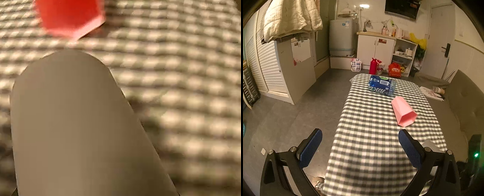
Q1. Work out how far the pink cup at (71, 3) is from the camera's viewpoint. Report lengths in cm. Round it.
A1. ~19 centimeters

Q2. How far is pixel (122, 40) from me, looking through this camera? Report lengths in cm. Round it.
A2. ~21 centimeters

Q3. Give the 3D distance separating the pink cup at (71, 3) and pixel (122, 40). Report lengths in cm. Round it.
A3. ~6 centimeters

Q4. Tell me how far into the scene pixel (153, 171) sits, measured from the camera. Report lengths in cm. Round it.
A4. ~7 centimeters

